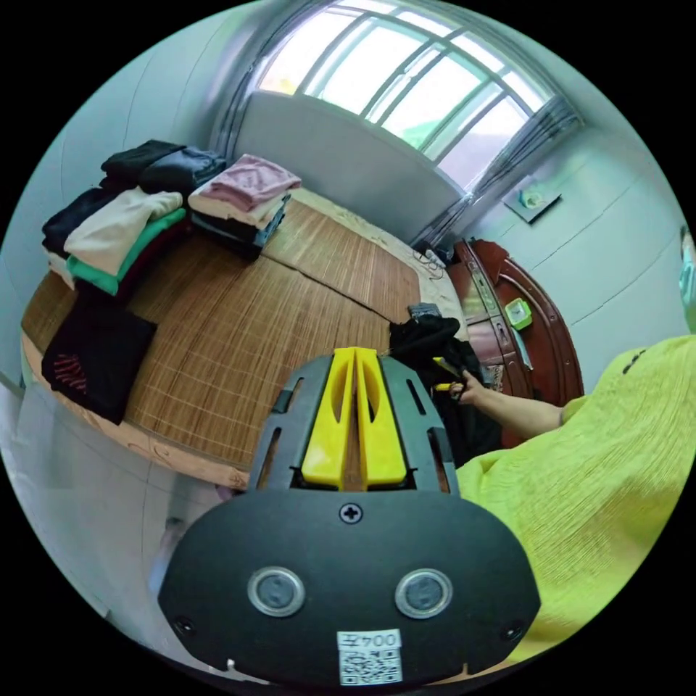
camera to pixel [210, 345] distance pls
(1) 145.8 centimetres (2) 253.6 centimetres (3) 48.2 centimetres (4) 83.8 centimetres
(3)
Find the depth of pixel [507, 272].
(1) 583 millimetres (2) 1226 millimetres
(2)
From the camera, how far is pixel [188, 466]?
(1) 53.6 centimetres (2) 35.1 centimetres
(2)
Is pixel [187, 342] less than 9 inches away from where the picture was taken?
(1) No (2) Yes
(1)
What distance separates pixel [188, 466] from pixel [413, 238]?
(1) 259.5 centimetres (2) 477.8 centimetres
(1)
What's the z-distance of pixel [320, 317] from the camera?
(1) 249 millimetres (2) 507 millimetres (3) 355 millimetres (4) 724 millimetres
(4)
